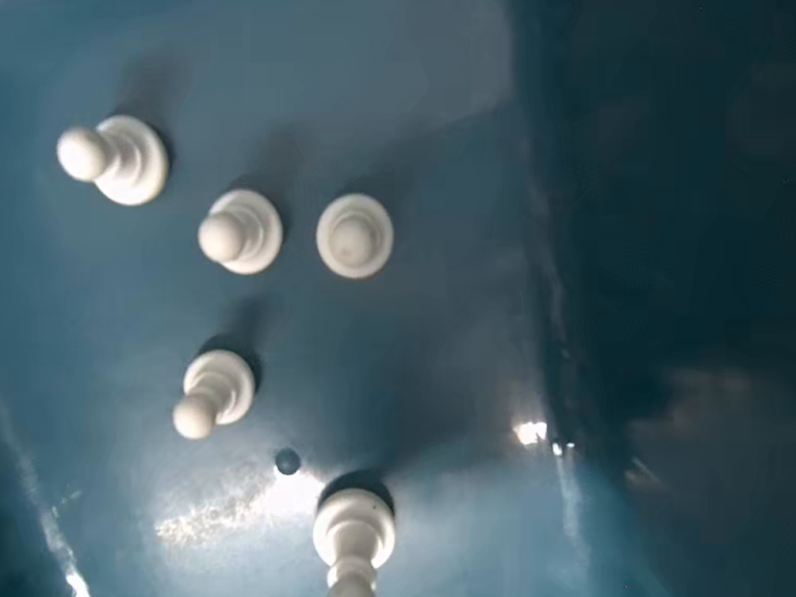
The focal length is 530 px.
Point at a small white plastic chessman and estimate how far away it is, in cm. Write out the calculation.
Pixel: (118, 158)
Endpoints: (70, 128), (165, 182)
Span in pixels = sqrt((165 - 70)**2 + (182 - 128)**2) = 109 px
Actual span ~ 2.1 cm
Depth = focal length * actual span / span in pixels = 530 * 2.1 / 109 = 10.2 cm
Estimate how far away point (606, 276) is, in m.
0.098
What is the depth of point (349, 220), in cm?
10.7
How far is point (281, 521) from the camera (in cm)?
13.4
